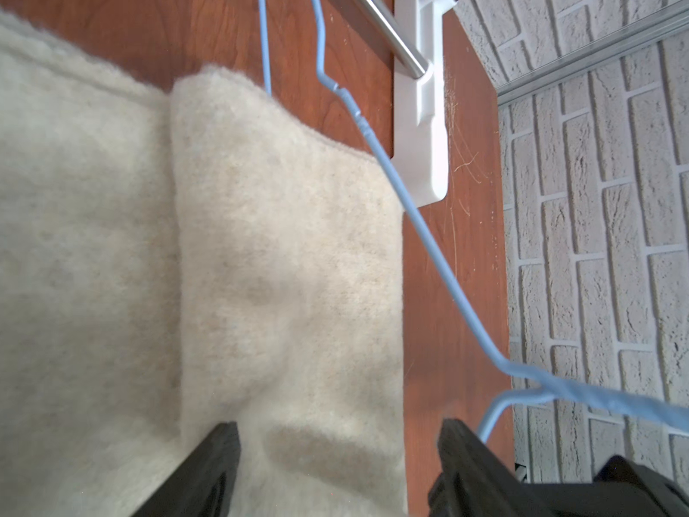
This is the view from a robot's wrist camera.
Kindly provide the distance between pixel (544, 238) and pixel (31, 124). Use millimeters. I get 697 millimeters.
Tell me how far it is between pixel (189, 56) and pixel (670, 193). Use millimeters. Straight line: 684 millimeters.
How far from pixel (483, 188) is pixel (252, 376), in millimeters? Close to 496 millimeters.
What's the range from the camera to pixel (189, 56), in millimeters? Close to 149 millimeters.
What distance is pixel (63, 410) from the camera at, in millimeters? Roughly 95 millimeters from the viewpoint.
Find the distance between pixel (31, 124) and the camera. Use millimeters. 95 millimeters or so.
Tell me which of pixel (483, 188) and pixel (252, 376) is more distant from the lens. Farther: pixel (483, 188)
Tell me the distance from the viewpoint to pixel (544, 238). Use millimeters. The camera is 581 millimeters from pixel (544, 238).
